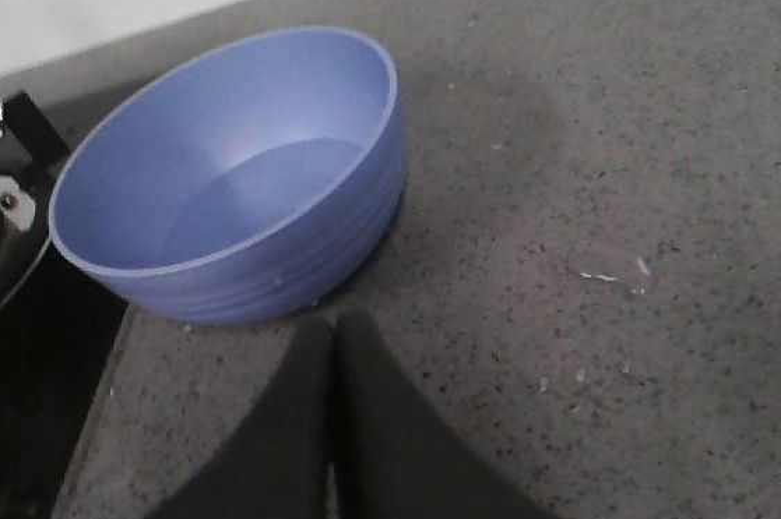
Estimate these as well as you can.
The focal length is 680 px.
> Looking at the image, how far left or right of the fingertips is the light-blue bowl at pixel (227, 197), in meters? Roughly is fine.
left by 0.05
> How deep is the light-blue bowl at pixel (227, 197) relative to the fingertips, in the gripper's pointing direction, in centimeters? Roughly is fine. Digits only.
21
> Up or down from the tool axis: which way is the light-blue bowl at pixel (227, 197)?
down
